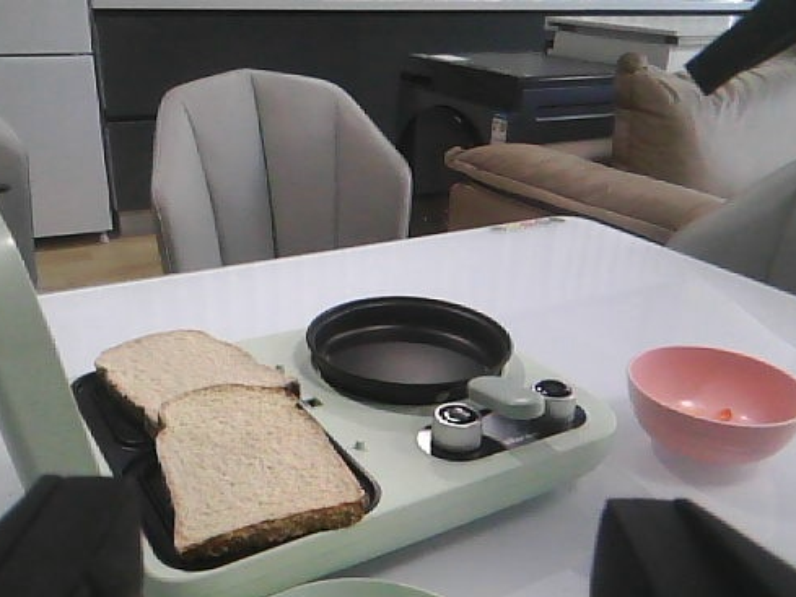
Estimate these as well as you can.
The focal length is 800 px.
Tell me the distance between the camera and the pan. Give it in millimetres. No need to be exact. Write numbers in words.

Six hundred sixty-eight millimetres

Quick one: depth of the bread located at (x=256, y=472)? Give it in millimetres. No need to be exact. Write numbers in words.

Four hundred sixty-seven millimetres

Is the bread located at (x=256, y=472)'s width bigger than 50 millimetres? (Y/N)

Y

